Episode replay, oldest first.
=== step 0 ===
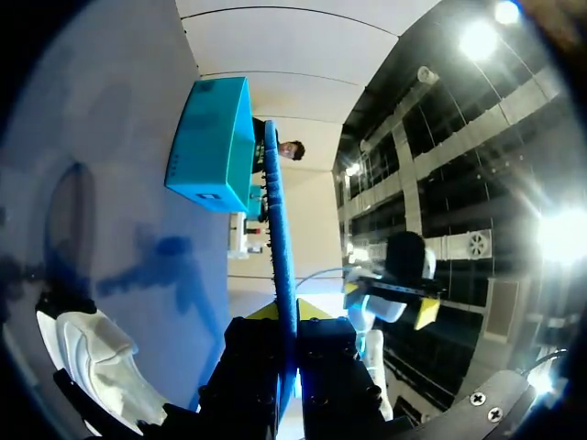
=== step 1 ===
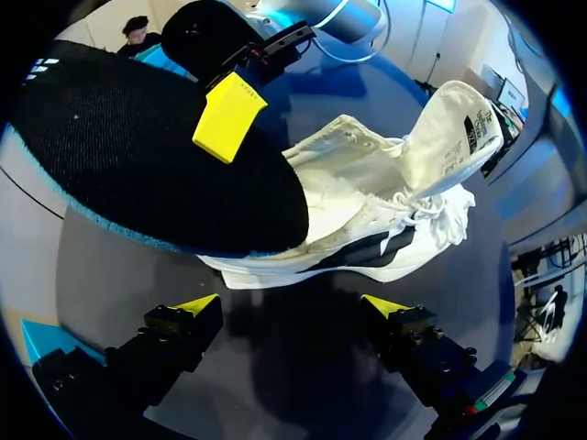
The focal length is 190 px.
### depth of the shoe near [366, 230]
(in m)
0.10

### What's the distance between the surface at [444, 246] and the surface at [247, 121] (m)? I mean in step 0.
4.05

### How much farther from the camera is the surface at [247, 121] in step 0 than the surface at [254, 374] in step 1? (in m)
0.43

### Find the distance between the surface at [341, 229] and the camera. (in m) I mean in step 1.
0.09

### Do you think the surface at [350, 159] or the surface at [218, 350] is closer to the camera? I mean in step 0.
surface at [218, 350]

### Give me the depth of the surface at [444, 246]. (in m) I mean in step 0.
2.97

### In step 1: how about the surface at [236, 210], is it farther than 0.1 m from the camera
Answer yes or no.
no

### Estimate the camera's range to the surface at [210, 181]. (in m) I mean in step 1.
0.06

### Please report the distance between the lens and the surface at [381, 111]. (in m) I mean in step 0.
4.44

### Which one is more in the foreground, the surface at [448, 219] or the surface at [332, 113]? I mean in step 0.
surface at [332, 113]

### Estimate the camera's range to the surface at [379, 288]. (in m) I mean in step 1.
0.18

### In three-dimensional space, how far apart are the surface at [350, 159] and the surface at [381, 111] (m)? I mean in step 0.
2.05

